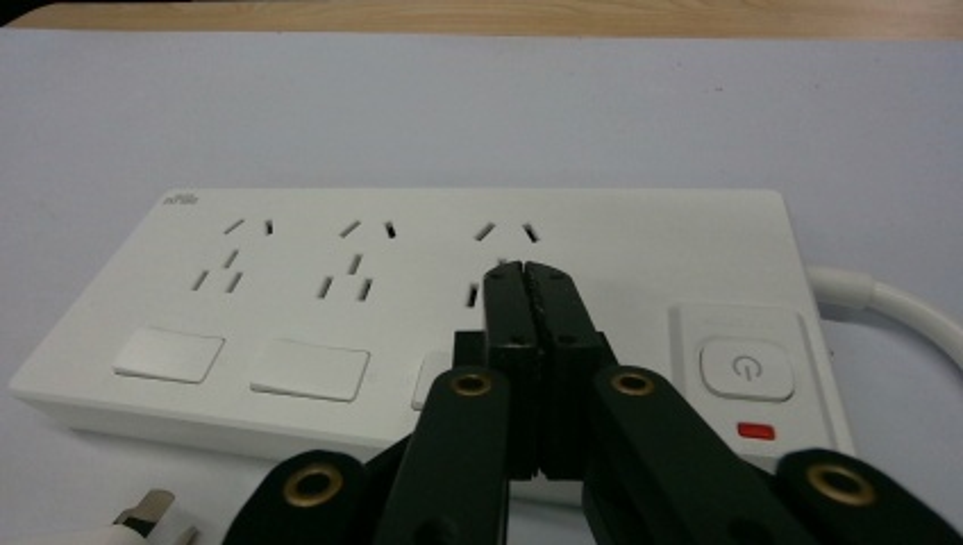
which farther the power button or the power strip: power strip
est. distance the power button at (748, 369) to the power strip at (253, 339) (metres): 0.123
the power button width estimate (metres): 0.018
